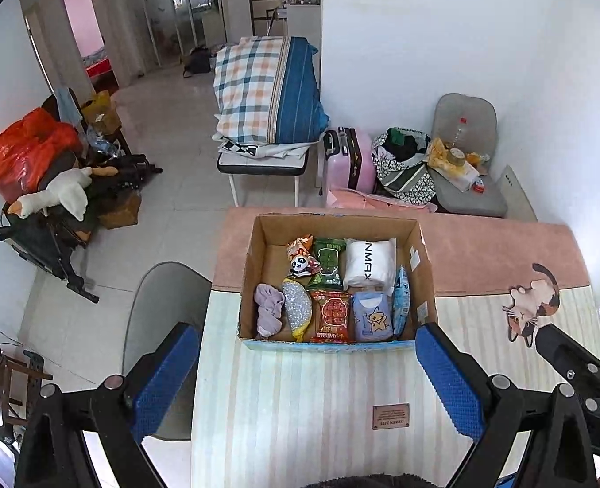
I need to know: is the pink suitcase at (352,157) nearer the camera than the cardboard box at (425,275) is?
no

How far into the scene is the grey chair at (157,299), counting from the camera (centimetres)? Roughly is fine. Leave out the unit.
46

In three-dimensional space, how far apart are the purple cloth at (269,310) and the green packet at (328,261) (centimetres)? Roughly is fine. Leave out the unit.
15

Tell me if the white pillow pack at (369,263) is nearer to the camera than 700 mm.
yes

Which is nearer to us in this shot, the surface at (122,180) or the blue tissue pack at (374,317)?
blue tissue pack at (374,317)

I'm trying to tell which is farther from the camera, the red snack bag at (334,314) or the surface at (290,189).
surface at (290,189)

